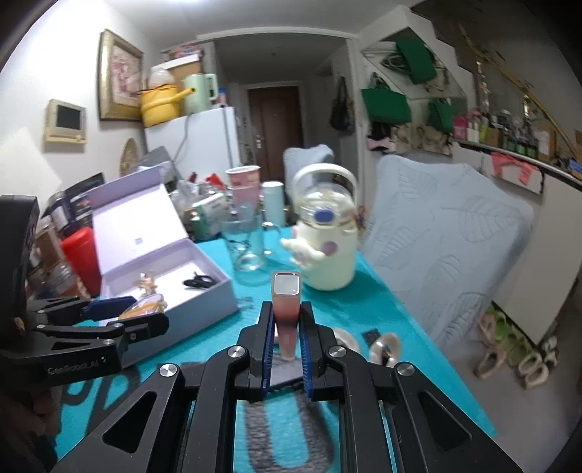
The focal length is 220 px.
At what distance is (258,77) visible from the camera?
2890 mm

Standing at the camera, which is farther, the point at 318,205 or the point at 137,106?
the point at 137,106

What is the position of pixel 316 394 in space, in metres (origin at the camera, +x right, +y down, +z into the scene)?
(0.010, 0.051, 0.065)

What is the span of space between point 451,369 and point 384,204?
438mm

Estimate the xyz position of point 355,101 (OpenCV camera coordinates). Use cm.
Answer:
(61.9, -130.9, 161.9)

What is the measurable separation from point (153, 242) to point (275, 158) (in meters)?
3.77

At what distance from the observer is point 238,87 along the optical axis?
3070 millimetres

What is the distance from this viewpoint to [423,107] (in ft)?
5.44

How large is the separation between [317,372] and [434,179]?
0.51 m

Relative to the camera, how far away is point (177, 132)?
97.7 centimetres

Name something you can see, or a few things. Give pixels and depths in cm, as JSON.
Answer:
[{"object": "slim pink tube", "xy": [286, 290], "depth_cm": 10.5}, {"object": "compact", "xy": [143, 309], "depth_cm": 16.1}]

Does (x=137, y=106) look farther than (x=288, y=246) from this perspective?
Yes

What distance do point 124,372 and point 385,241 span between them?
0.60m

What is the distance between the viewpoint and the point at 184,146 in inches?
40.27

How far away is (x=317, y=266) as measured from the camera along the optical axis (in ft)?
1.05

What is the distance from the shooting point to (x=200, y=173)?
1111 millimetres

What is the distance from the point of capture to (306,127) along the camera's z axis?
3.59 m

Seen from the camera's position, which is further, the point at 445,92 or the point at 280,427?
the point at 445,92
